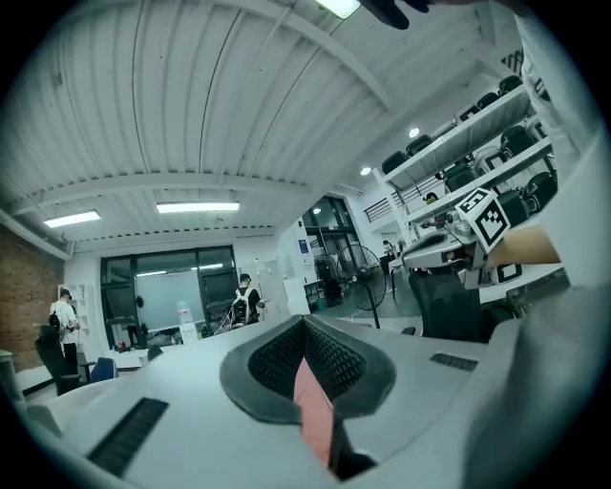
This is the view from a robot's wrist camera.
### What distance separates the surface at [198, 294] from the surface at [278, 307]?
1.92 meters.

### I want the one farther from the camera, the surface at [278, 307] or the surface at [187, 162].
The surface at [278, 307].

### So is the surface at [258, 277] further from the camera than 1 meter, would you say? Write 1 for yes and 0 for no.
1

